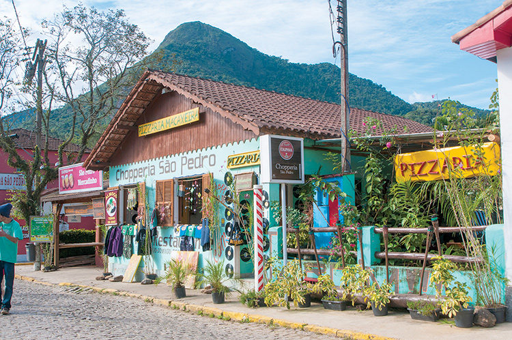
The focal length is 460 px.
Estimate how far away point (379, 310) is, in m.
7.035
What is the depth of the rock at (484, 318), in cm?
598.8
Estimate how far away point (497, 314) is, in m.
6.086
